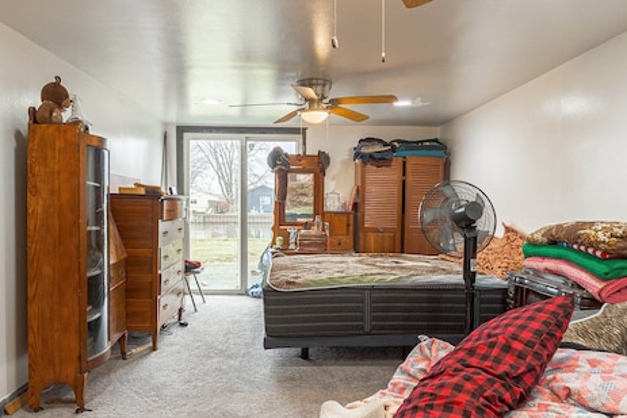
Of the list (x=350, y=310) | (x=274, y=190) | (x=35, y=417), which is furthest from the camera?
(x=274, y=190)

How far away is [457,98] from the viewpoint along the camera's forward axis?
407 centimetres

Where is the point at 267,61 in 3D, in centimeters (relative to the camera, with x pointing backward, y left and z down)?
(-292, 33, -104)

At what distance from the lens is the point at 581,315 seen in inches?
85.7

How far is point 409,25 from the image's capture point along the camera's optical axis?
237 centimetres

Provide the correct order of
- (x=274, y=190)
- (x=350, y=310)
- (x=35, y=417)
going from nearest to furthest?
(x=35, y=417) → (x=350, y=310) → (x=274, y=190)

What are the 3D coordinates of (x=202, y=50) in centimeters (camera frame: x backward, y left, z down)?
(-270, 73, -104)

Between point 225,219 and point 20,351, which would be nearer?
point 20,351

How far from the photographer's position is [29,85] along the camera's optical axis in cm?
254

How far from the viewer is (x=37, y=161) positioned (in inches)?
91.1

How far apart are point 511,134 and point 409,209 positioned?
1510 millimetres

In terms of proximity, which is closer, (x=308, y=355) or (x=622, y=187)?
(x=622, y=187)

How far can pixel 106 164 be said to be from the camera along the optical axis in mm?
2702

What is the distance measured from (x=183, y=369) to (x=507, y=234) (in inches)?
119

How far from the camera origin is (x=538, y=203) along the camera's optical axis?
3439 mm

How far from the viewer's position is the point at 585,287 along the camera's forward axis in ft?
7.19

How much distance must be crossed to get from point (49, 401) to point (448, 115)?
460cm

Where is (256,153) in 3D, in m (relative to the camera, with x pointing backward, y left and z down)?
(-5.48, 0.76, -0.74)

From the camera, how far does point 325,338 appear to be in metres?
2.94

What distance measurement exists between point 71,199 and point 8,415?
4.19 ft

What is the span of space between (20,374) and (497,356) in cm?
270

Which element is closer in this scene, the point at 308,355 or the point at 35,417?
the point at 35,417

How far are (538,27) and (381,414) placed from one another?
225cm
